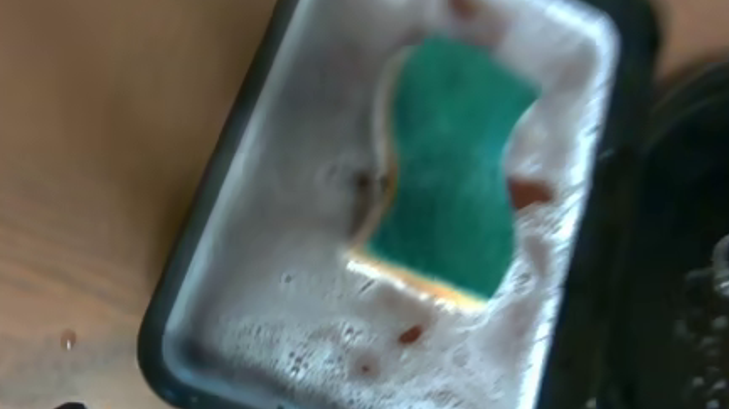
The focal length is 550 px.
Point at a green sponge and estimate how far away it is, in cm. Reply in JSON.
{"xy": [452, 165], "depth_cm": 24.9}
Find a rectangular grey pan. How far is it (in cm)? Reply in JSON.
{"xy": [276, 191], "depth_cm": 24.8}
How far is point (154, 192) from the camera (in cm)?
24.5
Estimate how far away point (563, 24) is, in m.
0.298
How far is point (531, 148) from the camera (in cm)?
28.3
